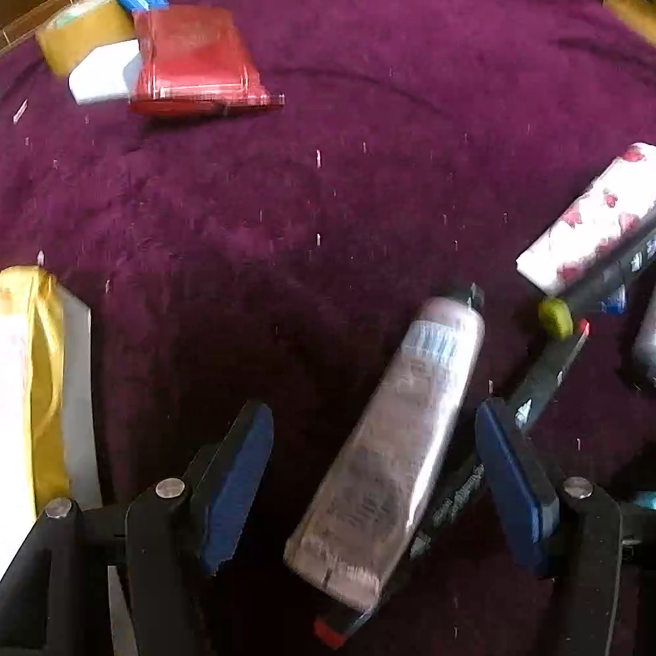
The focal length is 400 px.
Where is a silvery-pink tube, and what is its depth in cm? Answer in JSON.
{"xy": [392, 445], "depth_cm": 11.4}
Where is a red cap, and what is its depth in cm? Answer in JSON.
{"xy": [328, 633], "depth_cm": 9.2}
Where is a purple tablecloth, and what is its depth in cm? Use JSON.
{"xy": [369, 123], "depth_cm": 19.8}
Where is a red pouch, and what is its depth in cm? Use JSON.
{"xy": [190, 58], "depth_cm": 18.7}
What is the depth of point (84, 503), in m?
0.101
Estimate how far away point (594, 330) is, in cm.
15.0
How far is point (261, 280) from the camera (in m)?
0.156
